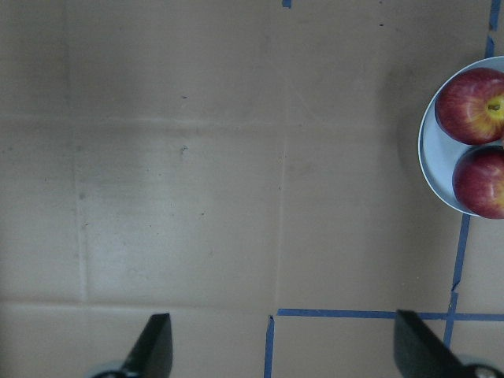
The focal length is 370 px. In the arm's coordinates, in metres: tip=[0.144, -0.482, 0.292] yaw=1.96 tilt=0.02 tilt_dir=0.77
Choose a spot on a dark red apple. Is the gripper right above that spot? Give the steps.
Dark red apple: pixel (469, 102)
Going straight down, the gripper lands at: (263, 207)
Offset right in the image ~ 0.201 m
Offset up in the image ~ 0.114 m
Image right, in the arm's axes = (cos(yaw), sin(yaw)) = (cos(1.96), sin(1.96)) = (-0.379, 0.925)
Image up, in the arm's axes = (-sin(yaw), cos(yaw)) = (-0.925, -0.379)
Move = offset right * image right + offset up * image up = 0.201 * (-0.379, 0.925) + 0.114 * (-0.925, -0.379) = (-0.182, 0.143) m
Goal = tip + move = (0.144, -0.482) + (-0.182, 0.143) = (-0.038, -0.339) m
Distance to move = sqrt((-0.182)**2 + 0.143**2) = 0.231 m
Lined up (within 0.02 m)? 0.231 >= 0.02, so no
